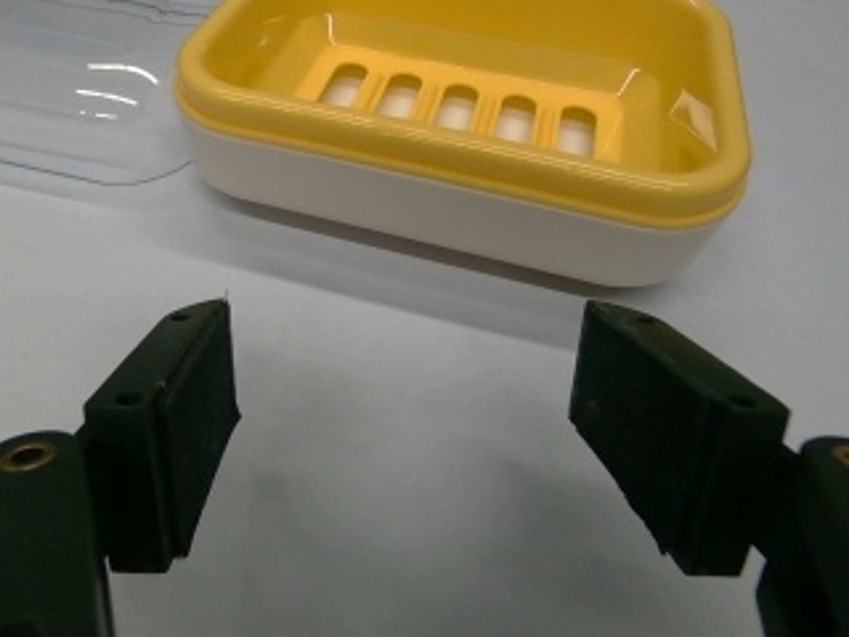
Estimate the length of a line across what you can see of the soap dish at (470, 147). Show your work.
True size ≈ 12.2 cm
Edge pixels: (192, 143), (752, 143)
Apparent size = 752 - 192 = 560 px
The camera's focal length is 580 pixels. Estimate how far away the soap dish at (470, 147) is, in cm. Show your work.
Distance = focal length × true size / apparent size = 580 × 12.2 / 560 = 12.6 cm
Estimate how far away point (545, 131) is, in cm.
16.4
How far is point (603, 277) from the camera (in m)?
0.131
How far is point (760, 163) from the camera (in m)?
0.175
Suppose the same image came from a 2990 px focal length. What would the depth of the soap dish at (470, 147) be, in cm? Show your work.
Distance = focal length × true size / apparent size = 2990 × 12.2 / 560 = 65.1 cm
